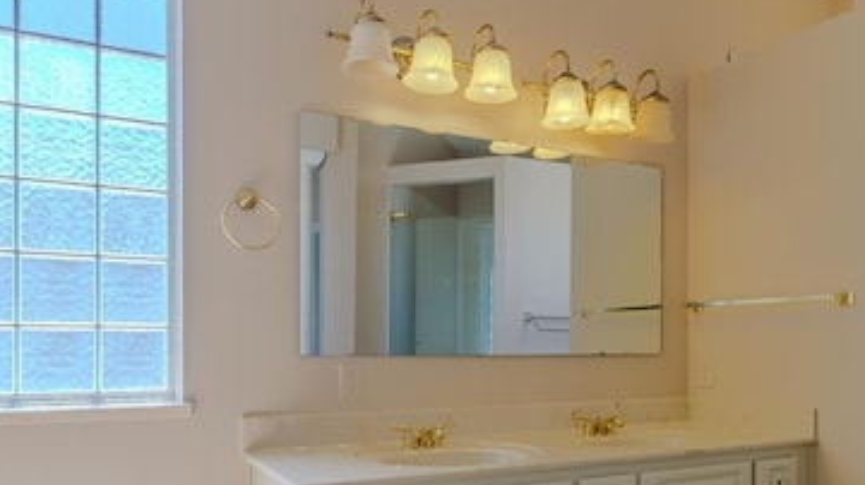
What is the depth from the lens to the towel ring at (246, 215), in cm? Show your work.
Edge pixels: (250, 186), (250, 252)
Real size across the line of sight ~ 19.7 cm
Apparent size = 252 - 186 = 66 px
Focal length ~ 680 px
Distance from the camera = focal length * real size / apparent size = 680 * 19.7 / 66 = 203.0 cm
